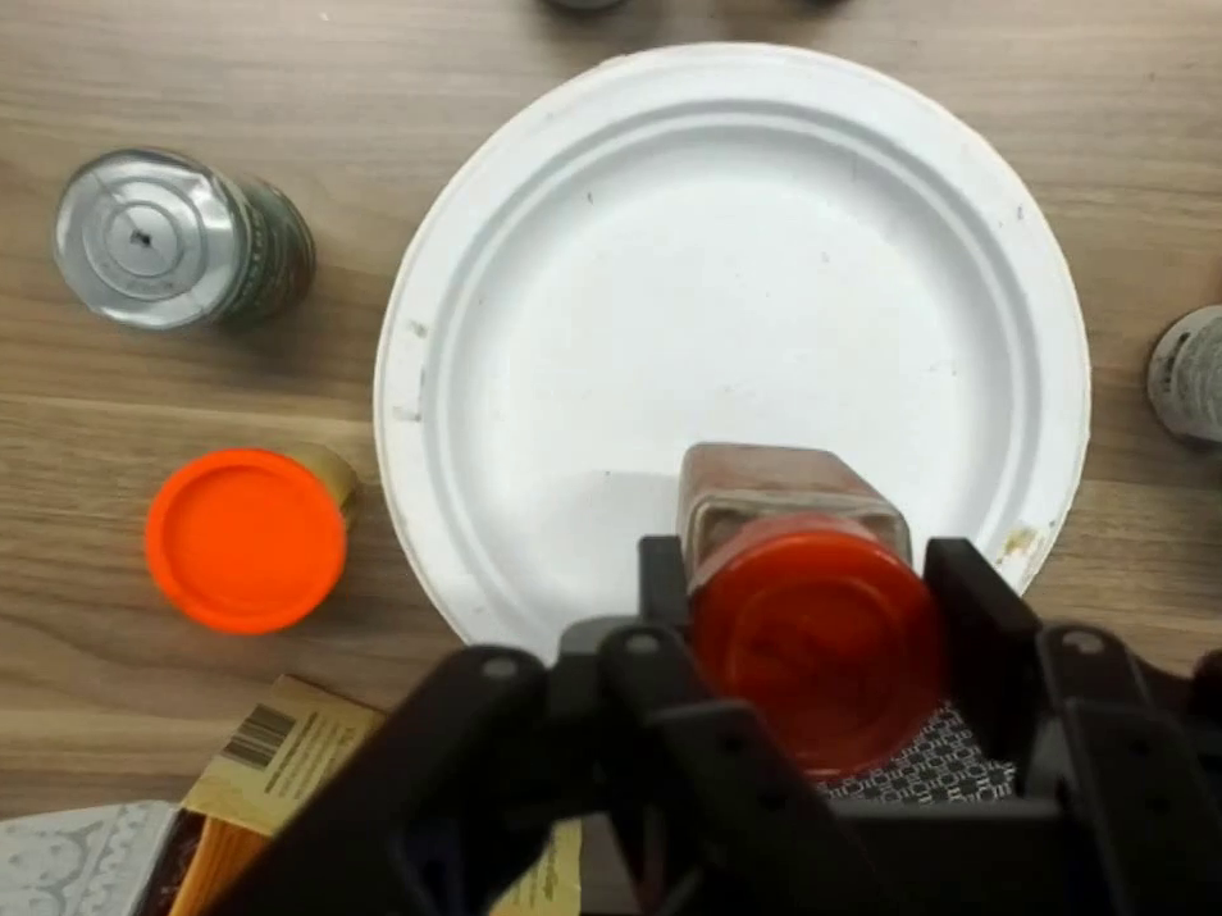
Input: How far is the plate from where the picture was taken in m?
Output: 0.297m.
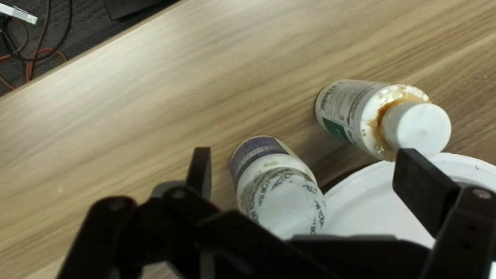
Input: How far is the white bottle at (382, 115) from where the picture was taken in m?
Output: 0.175m.
